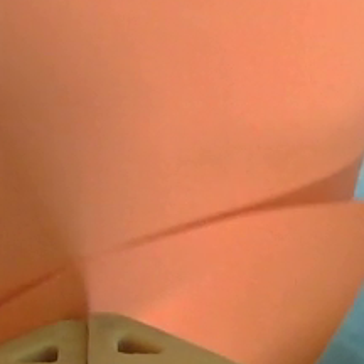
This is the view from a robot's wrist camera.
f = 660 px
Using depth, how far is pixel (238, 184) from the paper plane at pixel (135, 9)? around 1.5 inches
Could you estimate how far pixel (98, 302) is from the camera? around 3.7 inches
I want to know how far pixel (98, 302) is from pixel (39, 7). around 1.8 inches
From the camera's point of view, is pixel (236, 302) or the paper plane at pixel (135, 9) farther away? pixel (236, 302)
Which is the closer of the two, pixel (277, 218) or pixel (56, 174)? pixel (56, 174)
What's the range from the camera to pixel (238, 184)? around 4.0 inches
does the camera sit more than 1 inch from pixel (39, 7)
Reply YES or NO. YES
